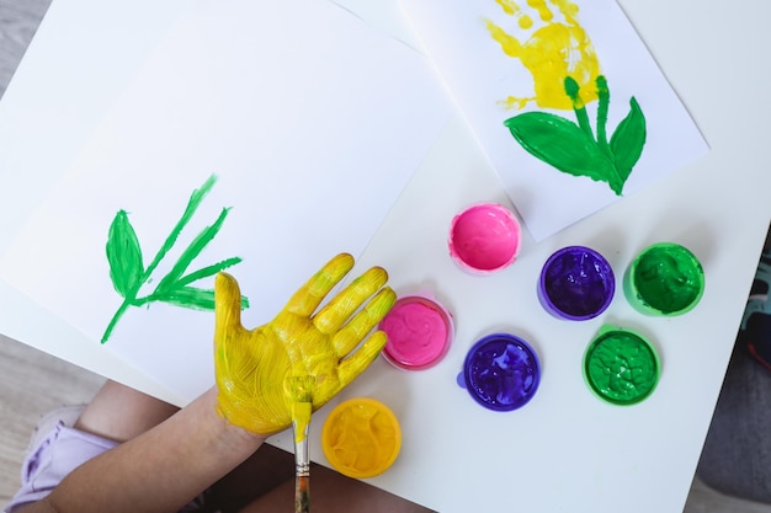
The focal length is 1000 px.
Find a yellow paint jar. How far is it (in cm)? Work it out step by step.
Location: (361, 438)
Endpoints: (351, 476), (371, 399)
Size in pixels = sqrt((371 - 351)^2 + (476 - 399)^2) = 80 px
Actual size ≈ 5.0 cm
Distance = focal length * actual size / size in pixels = 1000 * 5.0 / 80 = 62.5 cm
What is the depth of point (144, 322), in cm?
63.8
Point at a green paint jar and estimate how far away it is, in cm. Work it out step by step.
Location: (664, 281)
Endpoints: (623, 288), (703, 272)
Size in pixels = sqrt((703 - 623)^2 + (288 - 272)^2) = 82 px
Actual size ≈ 5.1 cm
Distance = focal length * actual size / size in pixels = 1000 * 5.1 / 82 = 62.2 cm
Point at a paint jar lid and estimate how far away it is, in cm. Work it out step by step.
Location: (501, 372)
Endpoints: (463, 370), (540, 374)
Size in pixels = sqrt((540 - 463)^2 + (374 - 370)^2) = 77 px
Actual size ≈ 4.8 cm
Distance = focal length * actual size / size in pixels = 1000 * 4.8 / 77 = 62.3 cm
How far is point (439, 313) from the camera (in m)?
0.63
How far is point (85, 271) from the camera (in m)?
0.64
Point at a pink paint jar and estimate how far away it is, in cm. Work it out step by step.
Location: (416, 332)
Endpoints: (404, 369), (430, 295)
Size in pixels = sqrt((430 - 404)^2 + (369 - 295)^2) = 78 px
Actual size ≈ 4.9 cm
Distance = focal length * actual size / size in pixels = 1000 * 4.9 / 78 = 62.8 cm
